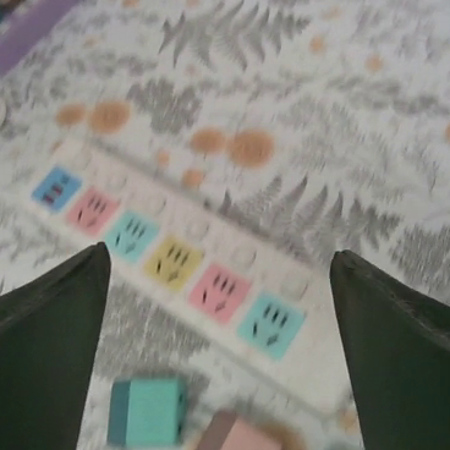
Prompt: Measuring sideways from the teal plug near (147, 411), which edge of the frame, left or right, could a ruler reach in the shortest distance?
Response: left

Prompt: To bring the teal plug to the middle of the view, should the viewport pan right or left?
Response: left

